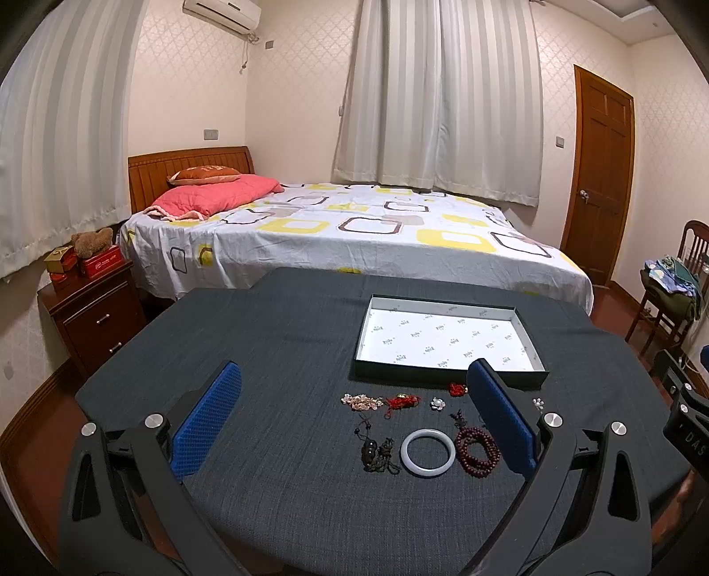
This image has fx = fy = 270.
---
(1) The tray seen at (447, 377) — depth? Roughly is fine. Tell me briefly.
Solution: The depth is 38cm.
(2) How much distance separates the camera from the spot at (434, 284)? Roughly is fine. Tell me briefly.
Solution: The depth is 74cm.
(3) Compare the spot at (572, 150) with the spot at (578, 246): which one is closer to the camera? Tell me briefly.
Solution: the spot at (572, 150)
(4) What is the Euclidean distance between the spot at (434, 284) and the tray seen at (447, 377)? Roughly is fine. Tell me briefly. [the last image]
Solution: roughly 39cm
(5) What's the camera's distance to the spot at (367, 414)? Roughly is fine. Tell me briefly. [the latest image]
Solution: Somewhere near 34cm.
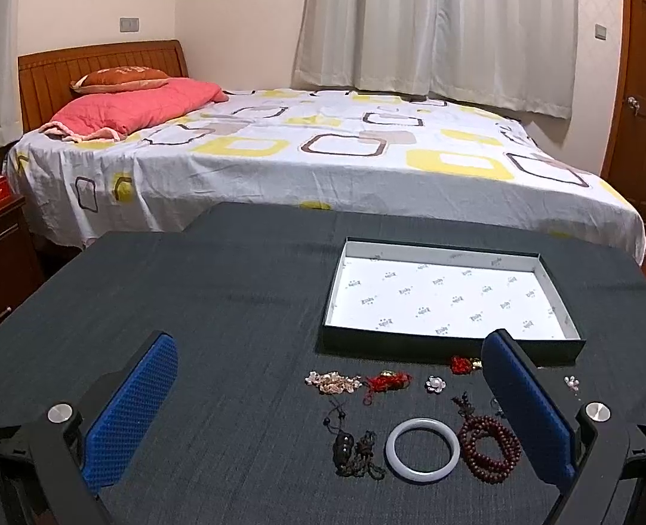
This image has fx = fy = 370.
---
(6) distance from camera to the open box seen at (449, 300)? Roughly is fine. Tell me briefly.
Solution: That's 49cm.
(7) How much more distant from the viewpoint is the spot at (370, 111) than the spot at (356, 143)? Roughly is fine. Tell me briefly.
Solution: Roughly 47cm farther from the camera.
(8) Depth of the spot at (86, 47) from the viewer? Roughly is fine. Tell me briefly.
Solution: Maybe 127cm.
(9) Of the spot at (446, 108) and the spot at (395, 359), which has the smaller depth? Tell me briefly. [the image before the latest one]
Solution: The spot at (395, 359), it seems.
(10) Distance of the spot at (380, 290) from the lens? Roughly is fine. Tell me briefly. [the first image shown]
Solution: About 70cm from the camera.
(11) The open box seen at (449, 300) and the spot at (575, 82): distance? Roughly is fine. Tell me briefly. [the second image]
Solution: About 208cm.
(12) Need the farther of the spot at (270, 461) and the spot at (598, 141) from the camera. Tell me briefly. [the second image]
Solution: Looks like the spot at (598, 141).
